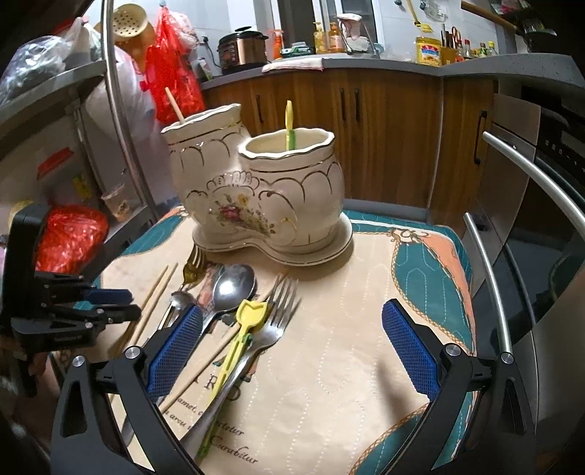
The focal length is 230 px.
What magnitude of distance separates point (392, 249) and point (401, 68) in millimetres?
860

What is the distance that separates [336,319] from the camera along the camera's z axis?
0.172 meters

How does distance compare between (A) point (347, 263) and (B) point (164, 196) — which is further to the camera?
(B) point (164, 196)

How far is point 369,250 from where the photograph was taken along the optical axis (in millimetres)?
227

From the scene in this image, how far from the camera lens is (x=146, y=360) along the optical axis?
0.061m

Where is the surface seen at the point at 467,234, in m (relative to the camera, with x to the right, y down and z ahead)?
(0.473, -0.021, 0.475)

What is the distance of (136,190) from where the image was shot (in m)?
0.489

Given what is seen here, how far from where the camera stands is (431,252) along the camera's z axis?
0.210m

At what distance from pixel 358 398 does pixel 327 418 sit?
0.024m

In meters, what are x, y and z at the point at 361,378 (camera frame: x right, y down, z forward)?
(0.048, 0.094, 0.130)

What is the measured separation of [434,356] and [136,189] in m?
0.660

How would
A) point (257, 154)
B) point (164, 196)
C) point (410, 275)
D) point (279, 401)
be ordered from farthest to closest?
point (164, 196) > point (410, 275) > point (257, 154) > point (279, 401)

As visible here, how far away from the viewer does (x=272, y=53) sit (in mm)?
1176

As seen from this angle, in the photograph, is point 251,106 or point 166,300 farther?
point 251,106

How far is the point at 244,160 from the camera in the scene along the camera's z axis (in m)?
0.164

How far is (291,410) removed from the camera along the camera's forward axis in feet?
0.389

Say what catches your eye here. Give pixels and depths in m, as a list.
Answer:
- steel spoon [233, 287]: 0.196 m
- cream ceramic double utensil holder [263, 189]: 0.166 m
- steel fork [278, 314]: 0.182 m
- cluttered counter [328, 61]: 0.695 m
- quilted mat [347, 328]: 0.164 m
- yellow plastic utensil [241, 336]: 0.160 m

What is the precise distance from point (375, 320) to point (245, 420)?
0.124 meters
